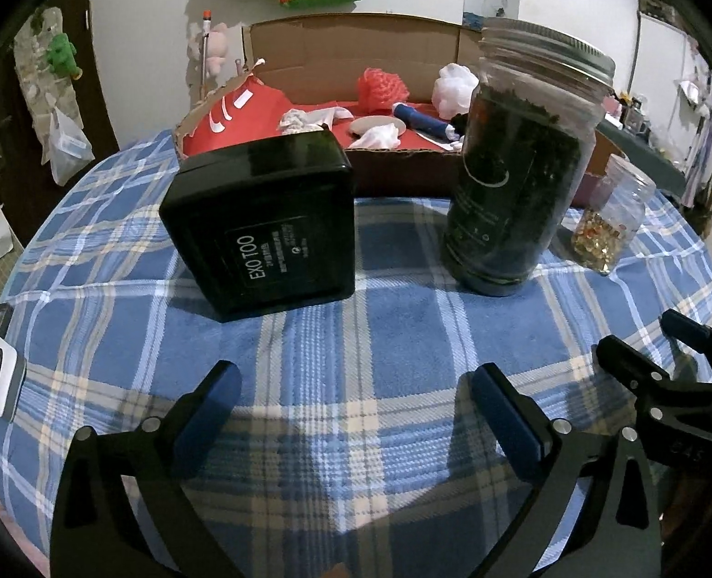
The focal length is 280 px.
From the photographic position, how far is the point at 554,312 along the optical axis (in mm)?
137

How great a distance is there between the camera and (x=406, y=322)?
134mm

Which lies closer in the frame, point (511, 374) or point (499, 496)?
point (499, 496)

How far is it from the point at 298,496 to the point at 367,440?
3.6 cm

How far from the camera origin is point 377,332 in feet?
0.431

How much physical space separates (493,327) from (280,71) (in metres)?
0.393

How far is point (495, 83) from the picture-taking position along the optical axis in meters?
0.069

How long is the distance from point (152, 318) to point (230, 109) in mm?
224

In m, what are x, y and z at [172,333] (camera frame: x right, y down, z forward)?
(-0.097, 0.024, 0.125)

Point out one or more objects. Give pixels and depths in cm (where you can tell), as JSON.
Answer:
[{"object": "blue-and-white tube", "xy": [421, 123], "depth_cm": 24.7}, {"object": "black box", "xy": [265, 221], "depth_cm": 10.0}, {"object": "white mesh puff", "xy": [455, 89]}, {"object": "blue plaid cloth", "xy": [403, 322], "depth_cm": 13.5}, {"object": "open cardboard box", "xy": [348, 43], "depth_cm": 26.9}, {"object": "red mesh puff", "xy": [382, 87]}]

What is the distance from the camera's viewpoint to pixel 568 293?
0.146 m

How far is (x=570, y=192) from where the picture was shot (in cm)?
8.8

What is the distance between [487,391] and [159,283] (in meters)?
0.181

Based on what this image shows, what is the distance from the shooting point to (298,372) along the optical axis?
118 mm

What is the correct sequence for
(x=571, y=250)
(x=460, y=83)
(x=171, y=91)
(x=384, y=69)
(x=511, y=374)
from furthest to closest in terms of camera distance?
(x=171, y=91), (x=384, y=69), (x=460, y=83), (x=571, y=250), (x=511, y=374)

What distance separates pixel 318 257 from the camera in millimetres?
120

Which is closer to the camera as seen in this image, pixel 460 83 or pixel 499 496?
pixel 499 496

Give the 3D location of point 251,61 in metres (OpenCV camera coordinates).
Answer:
(-0.138, -0.300, 0.264)
